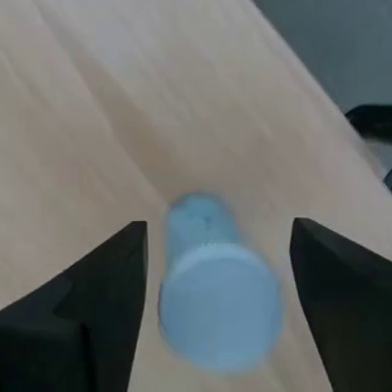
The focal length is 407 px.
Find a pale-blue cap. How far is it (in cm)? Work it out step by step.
Location: (214, 292)
Edges: (162, 283), (278, 283)
Size in pixels = 278 - 162 = 116 px
Actual size ~ 2.3 cm
Depth = focal length * actual size / size in pixels = 407 * 2.3 / 116 = 8.1 cm
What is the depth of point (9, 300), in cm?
14.2
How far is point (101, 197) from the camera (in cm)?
13.7
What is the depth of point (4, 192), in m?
0.136
